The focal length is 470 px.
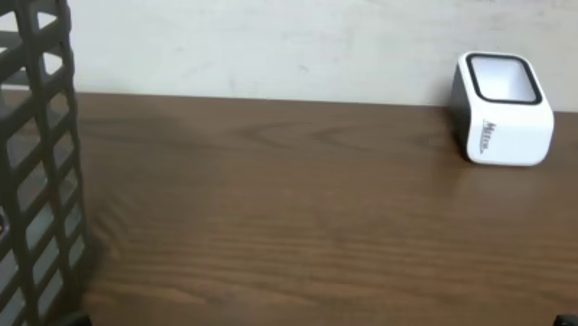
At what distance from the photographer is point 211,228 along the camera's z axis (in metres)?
0.382

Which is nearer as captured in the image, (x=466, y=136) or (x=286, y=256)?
(x=286, y=256)

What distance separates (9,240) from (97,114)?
35.6 cm

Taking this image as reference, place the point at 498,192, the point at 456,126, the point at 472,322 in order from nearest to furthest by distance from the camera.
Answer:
the point at 472,322 → the point at 498,192 → the point at 456,126

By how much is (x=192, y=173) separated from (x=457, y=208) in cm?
24.9

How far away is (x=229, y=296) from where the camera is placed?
0.320 m

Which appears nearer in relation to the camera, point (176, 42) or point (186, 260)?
point (186, 260)

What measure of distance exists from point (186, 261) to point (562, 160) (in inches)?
16.25

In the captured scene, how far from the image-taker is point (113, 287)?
0.325m

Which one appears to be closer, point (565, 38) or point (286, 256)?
point (286, 256)

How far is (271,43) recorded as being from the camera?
0.571m

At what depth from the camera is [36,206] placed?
247 mm

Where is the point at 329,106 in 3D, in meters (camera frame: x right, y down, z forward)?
(0.052, -0.072, 0.596)

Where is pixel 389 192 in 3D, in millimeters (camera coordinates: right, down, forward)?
(95, 28, 433)

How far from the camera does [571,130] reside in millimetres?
568

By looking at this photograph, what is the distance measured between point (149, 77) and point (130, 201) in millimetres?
232

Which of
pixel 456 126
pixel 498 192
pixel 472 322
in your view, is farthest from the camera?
pixel 456 126

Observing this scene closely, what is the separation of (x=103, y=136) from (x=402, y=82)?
0.361 meters

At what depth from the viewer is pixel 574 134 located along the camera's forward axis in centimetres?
55.6

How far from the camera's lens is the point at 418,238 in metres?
0.378

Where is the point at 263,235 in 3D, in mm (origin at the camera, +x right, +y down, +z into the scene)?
(-20, 58, 375)

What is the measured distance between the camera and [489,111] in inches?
18.07

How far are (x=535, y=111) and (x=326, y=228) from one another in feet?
0.830
